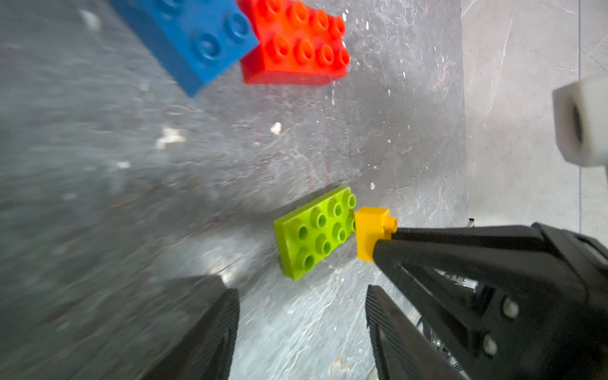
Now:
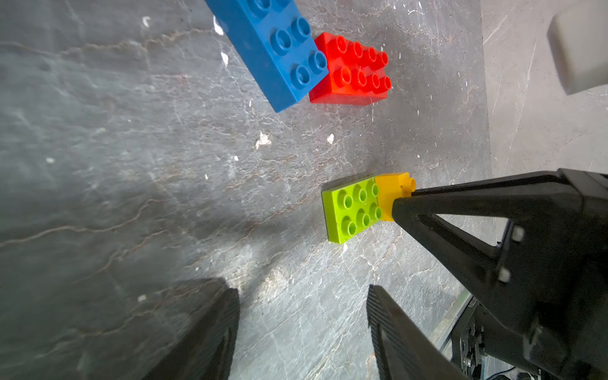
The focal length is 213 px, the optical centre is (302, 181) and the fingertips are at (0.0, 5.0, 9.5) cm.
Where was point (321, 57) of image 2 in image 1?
[242, 21]
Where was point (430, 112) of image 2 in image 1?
[402, 91]
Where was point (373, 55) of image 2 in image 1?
[323, 21]
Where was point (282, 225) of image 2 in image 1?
[210, 243]
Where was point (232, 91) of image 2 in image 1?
[110, 69]
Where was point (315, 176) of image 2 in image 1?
[256, 176]
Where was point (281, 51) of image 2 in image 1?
[171, 9]
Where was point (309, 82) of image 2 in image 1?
[222, 55]
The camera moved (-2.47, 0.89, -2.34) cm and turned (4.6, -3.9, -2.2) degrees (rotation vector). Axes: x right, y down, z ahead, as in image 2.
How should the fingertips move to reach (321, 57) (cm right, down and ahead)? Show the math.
Match in image 1: (242, 21)
Lens distortion: small
Without the rotation = (242, 21) rotated by (-4.6, 3.9, 2.2) degrees = (266, 47)
Shift in x = 266 - 321 = -55 px
Pixels from centre = 266 - 302 = -36 px
Depth = (focal length * move right - pixels from centre * move ahead) / shift = (213 * (-2.47) - (-36) * (-2.34)) / (-55) = (-526.11 - 84.24) / (-55) = -610.35 / (-55) = 11.1 cm
Right of the camera ~ 1.0 cm
Down from the camera ~ -6.1 cm
Offset = (right, down, depth) - fingertips = (1.0, -6.1, 11.1) - (0.0, 5.0, 9.5) = (1.0, -11.1, 1.6) cm
Between the fingers? no
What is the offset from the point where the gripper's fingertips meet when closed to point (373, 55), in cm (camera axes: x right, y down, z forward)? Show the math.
Match in image 1: (323, 21)
Lens distortion: small
Without the rotation = (323, 21) rotated by (-4.6, 3.9, 2.2) degrees = (342, 46)
Shift in x = 342 - 373 = -31 px
Pixels from centre = 342 - 302 = 40 px
Depth = (focal length * move right - pixels from centre * move ahead) / shift = (213 * (-2.47) - 40 * (-2.34)) / (-31) = (-526.11 - (-93.6)) / (-31) = -432.51 / (-31) = 14.0 cm
Right of the camera ~ 4.6 cm
Down from the camera ~ -7.8 cm
Offset = (right, down, depth) - fingertips = (4.6, -7.8, 14.0) - (0.0, 5.0, 9.5) = (4.6, -12.8, 4.5) cm
Between the fingers? no
